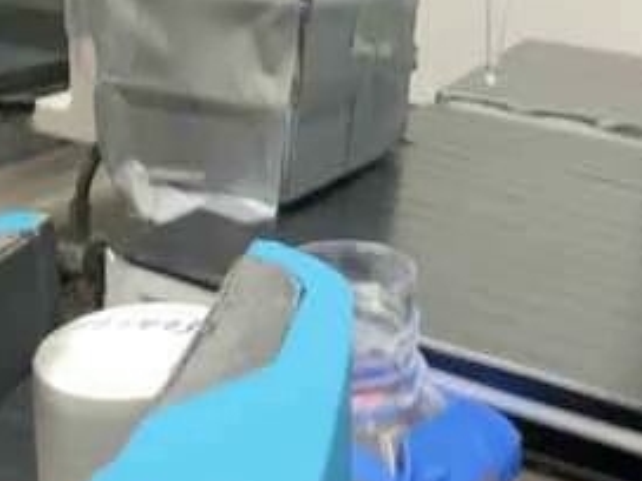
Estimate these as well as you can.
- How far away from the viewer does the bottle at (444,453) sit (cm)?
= 24.8
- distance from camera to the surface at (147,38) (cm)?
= 37.2
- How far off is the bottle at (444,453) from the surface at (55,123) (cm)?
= 24.4
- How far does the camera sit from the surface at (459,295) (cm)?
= 31.3
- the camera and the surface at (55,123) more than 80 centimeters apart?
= no
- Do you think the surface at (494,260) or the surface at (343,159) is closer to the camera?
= surface at (494,260)
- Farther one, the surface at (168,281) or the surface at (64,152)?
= surface at (64,152)
